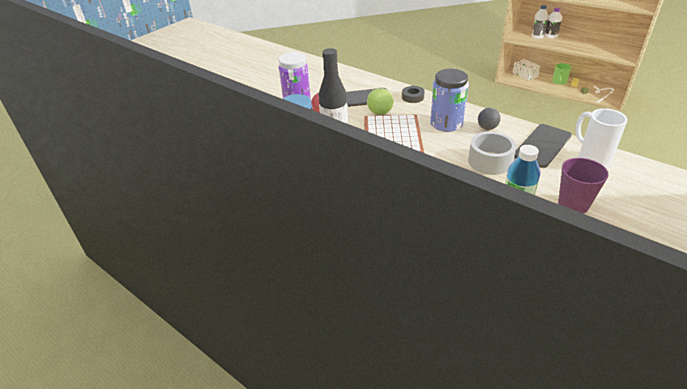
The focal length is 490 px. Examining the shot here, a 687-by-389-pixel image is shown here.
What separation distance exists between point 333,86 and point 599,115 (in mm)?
553

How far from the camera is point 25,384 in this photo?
1483 millimetres

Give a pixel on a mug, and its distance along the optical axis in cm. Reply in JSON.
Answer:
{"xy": [601, 134], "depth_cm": 98.5}

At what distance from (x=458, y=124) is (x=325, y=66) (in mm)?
353

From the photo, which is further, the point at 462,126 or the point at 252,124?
the point at 462,126

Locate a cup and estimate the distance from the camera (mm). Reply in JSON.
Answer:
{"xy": [578, 190], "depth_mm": 889}

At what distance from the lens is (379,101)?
1.198 m

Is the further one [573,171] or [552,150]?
[552,150]

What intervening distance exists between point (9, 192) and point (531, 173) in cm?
227.2

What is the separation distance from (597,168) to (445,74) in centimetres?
38.2

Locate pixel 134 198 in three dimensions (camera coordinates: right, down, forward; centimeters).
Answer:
(-49.3, 0.9, 116.2)

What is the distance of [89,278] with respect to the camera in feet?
5.897

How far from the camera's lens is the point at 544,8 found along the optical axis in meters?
2.528

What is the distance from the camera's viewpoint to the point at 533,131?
1.138 m

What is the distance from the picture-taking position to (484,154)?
1012mm

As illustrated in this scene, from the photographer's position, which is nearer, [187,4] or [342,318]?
[342,318]

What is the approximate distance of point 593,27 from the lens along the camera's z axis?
100.66 inches

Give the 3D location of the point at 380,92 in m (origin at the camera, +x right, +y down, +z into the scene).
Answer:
(0.090, -0.248, 1.204)

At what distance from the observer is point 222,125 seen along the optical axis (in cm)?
72.8
